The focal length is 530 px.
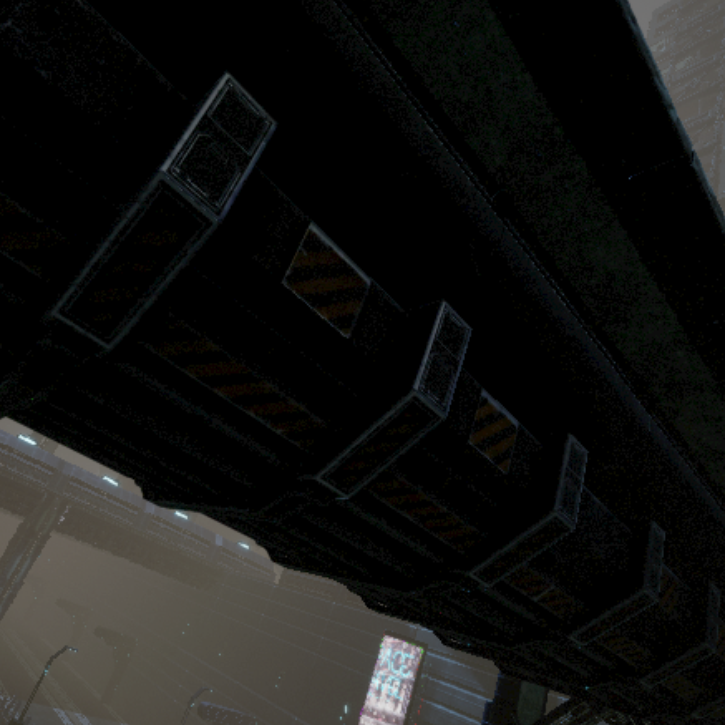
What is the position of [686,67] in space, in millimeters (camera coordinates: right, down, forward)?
(32247, -29382, 59065)

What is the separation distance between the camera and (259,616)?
3235cm

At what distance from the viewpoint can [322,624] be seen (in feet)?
93.6

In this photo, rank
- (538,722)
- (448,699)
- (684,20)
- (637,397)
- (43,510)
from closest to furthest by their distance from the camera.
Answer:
1. (637,397)
2. (538,722)
3. (448,699)
4. (43,510)
5. (684,20)

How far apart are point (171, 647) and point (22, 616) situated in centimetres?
3874

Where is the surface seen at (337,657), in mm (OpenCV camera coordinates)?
(-1388, 15541, 26556)

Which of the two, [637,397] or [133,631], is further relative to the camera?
[133,631]

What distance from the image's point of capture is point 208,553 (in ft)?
121

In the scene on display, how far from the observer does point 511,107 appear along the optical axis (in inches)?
108

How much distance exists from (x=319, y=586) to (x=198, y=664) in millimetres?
11265

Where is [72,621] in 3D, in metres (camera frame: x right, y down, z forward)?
(-28.17, 25.10, 47.35)

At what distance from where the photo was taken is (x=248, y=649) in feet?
104

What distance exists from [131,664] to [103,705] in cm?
329

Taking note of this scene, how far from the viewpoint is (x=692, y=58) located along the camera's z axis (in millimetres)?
59843

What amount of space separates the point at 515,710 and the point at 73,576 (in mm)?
64900

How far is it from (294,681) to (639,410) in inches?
1186

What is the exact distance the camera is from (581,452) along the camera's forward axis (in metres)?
3.39

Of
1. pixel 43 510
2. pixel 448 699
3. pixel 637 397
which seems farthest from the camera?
pixel 43 510

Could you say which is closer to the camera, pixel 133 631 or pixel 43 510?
pixel 43 510

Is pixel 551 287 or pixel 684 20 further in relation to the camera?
pixel 684 20

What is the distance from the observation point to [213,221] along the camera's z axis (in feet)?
5.95

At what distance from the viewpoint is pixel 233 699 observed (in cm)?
2996

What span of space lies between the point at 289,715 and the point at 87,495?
18008 mm
